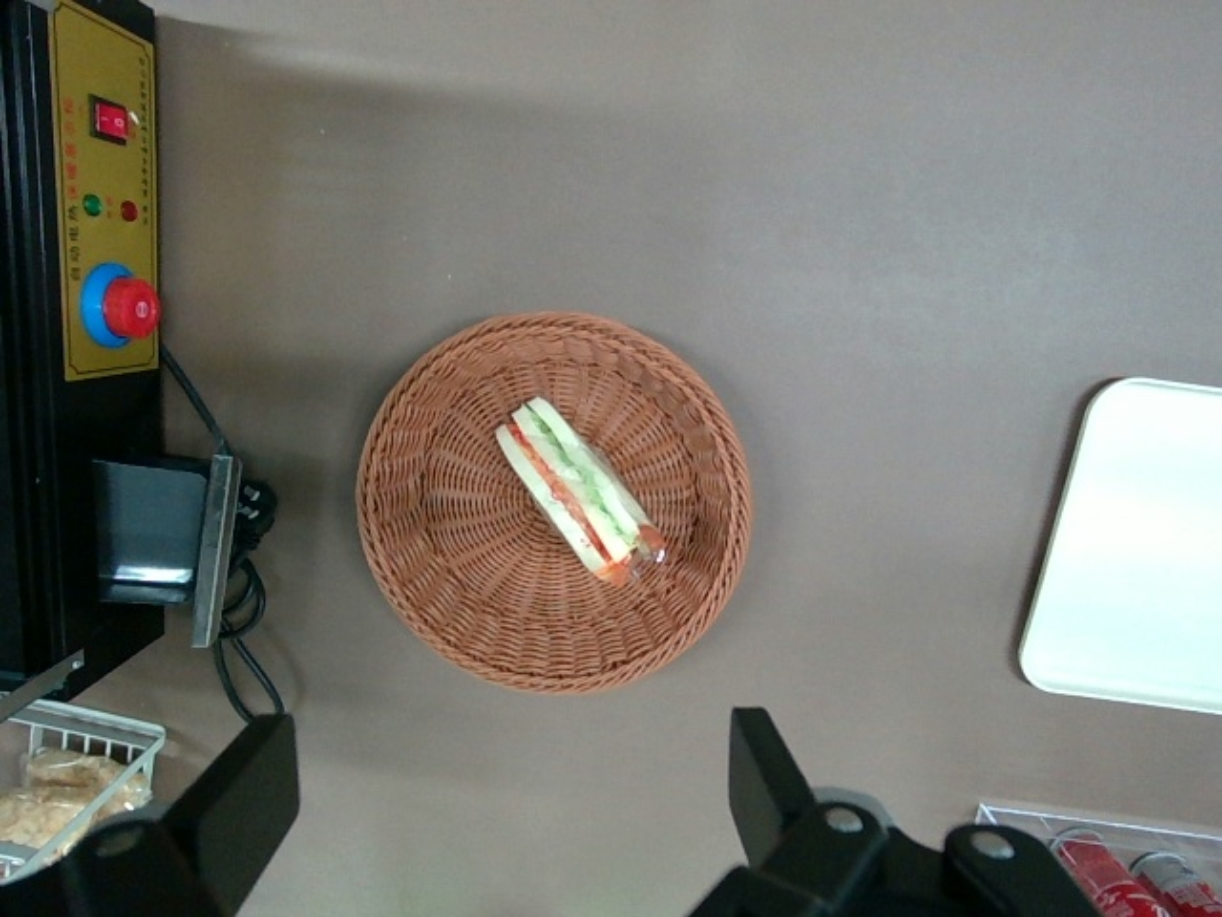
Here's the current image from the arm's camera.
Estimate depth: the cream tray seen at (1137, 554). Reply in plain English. About 59 centimetres.
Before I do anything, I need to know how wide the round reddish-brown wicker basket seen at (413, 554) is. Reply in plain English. Around 29 centimetres, I'd say.
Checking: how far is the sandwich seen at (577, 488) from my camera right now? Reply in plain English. Estimated at 50 centimetres.
